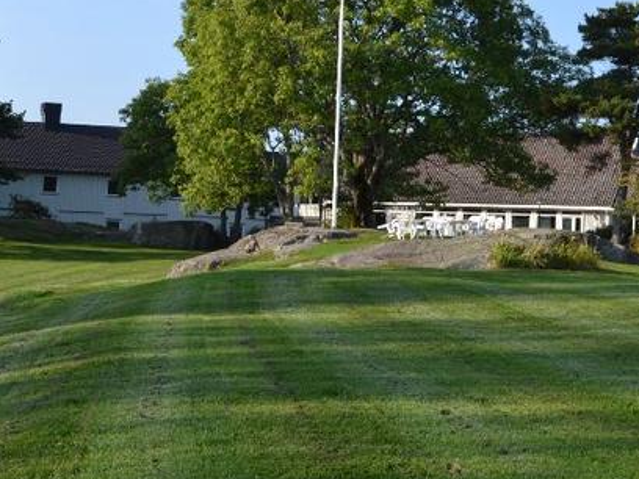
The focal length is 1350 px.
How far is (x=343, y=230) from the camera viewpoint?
1406 inches

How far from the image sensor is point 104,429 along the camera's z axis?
10.2 metres

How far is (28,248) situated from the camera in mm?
56356

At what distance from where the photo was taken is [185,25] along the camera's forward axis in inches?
2201

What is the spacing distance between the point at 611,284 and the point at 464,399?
500 inches

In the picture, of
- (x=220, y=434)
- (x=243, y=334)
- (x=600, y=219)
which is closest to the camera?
(x=220, y=434)

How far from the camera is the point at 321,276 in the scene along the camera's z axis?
83.8 ft

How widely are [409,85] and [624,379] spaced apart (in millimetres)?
33276

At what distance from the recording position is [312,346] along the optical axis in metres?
15.0

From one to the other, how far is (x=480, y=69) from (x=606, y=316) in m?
28.6

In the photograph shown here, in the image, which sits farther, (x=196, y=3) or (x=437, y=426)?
(x=196, y=3)

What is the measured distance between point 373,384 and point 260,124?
35906 mm

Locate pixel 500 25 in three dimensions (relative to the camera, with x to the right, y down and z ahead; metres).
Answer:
(6.21, -7.41, 47.69)

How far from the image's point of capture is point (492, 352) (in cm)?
1431

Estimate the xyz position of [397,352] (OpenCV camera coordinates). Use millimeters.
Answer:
(803, 1191, 14384)

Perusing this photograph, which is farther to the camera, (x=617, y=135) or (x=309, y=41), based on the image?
(x=617, y=135)

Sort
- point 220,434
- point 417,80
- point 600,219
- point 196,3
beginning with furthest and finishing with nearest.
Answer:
point 600,219 > point 196,3 > point 417,80 > point 220,434

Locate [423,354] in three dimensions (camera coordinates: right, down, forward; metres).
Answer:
(1.07, 1.19, 14.22)

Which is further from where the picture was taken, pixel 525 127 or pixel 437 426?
pixel 525 127

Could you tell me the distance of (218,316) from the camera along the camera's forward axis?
60.7 feet

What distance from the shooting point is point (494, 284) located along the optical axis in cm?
2336

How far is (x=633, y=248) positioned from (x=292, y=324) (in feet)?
70.6

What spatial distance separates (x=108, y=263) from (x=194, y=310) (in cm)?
2804
